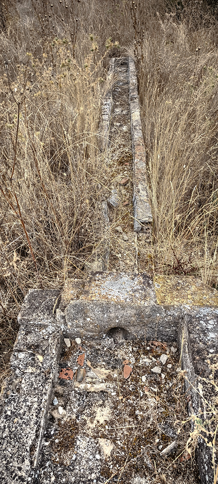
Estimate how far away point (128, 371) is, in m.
1.794
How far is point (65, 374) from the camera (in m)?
1.794
